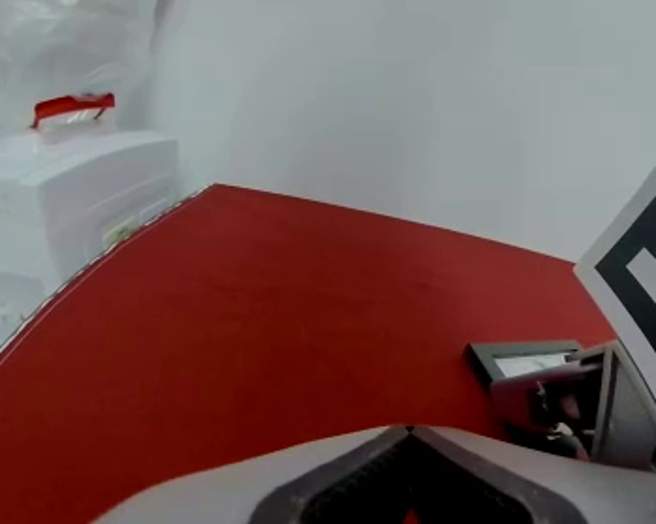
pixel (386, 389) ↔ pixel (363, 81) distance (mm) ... 480
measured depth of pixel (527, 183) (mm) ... 488
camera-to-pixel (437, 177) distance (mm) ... 506
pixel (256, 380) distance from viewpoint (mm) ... 176
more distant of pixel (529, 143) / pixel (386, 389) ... pixel (529, 143)
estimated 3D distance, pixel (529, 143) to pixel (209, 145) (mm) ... 607
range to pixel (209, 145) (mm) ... 511
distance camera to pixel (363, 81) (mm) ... 449
